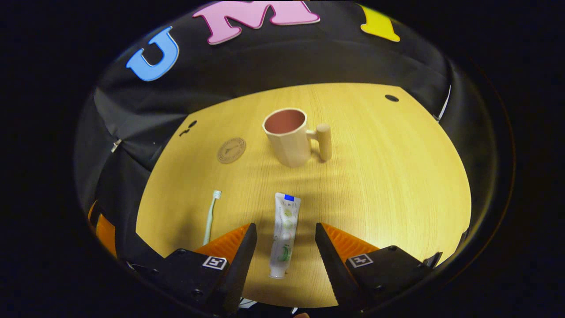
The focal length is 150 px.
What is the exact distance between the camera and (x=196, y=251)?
0.07 m

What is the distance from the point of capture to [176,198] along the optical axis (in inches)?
12.45

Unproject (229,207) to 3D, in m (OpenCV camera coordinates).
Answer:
(-0.111, 0.108, 0.270)

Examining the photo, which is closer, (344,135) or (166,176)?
(344,135)

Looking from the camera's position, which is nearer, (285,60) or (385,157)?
(385,157)

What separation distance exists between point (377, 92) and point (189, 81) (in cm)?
79.5

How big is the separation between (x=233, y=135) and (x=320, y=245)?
0.41 metres

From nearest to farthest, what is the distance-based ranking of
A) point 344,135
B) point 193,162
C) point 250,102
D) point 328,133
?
1. point 328,133
2. point 344,135
3. point 193,162
4. point 250,102

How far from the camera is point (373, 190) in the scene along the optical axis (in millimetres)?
219

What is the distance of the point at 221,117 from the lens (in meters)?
0.51

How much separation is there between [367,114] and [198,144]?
564mm

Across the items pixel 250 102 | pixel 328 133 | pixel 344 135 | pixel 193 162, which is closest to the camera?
pixel 328 133

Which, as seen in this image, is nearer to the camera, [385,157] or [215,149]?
[385,157]

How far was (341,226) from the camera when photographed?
19.9 centimetres

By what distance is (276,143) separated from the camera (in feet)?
0.80

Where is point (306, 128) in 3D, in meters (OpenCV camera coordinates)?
(0.041, -0.067, 0.235)

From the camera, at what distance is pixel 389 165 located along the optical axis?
235 millimetres

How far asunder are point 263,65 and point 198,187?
20.75 inches

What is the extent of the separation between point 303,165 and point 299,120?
104 millimetres

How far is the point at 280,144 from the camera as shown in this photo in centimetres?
24.1

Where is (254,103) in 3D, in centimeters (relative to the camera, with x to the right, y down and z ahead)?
(-11.1, -27.0, 51.3)

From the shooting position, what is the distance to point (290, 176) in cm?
28.4

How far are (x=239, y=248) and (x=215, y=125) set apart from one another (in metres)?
0.52
